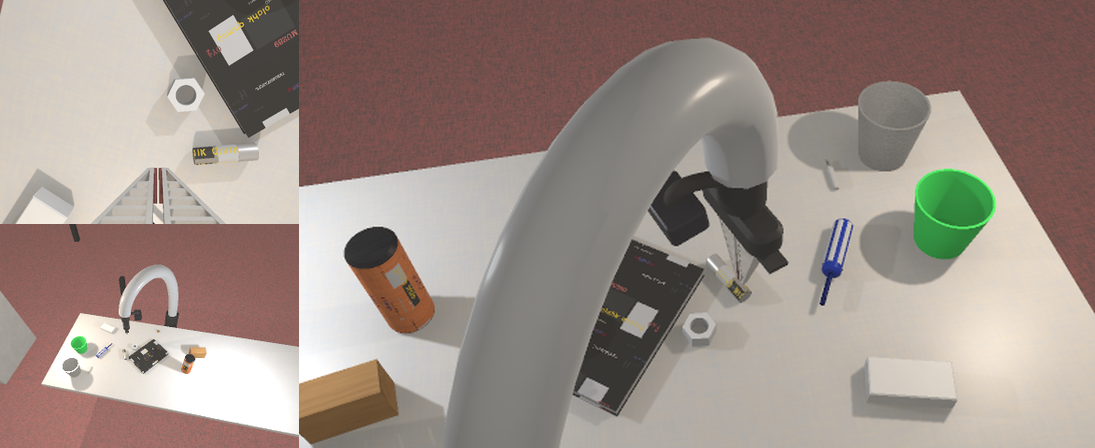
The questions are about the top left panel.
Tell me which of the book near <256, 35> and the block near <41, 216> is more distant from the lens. block
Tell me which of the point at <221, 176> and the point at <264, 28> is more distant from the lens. point at <221, 176>
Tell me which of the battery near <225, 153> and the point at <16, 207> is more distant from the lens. point at <16, 207>
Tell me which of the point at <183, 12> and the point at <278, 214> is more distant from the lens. point at <278, 214>
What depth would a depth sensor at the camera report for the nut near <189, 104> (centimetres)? 23.5
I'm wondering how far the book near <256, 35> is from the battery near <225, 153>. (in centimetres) 12.0
